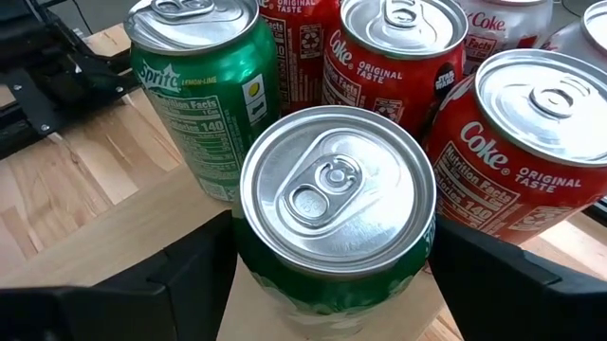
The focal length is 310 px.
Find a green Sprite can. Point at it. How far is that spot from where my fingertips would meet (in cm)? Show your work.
Where the fingertips would meet: pixel (339, 222), depth ≈ 10.9 cm
Green Sprite can: pixel (204, 90), depth ≈ 12.6 cm
Ahead = object depth − fingertip depth = 12.6 − 10.9 = 1.7 cm
Right of the fingertips ≈ -5.4 cm
Down from the fingertips ≈ -5.1 cm
Straight-line distance = √(ahead² + right² + down²) = √(1.7² + (-5.4)² + (-5.1)²) = 7.6 cm
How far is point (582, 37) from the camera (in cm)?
12.6
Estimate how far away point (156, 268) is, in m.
0.06
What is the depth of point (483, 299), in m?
0.07
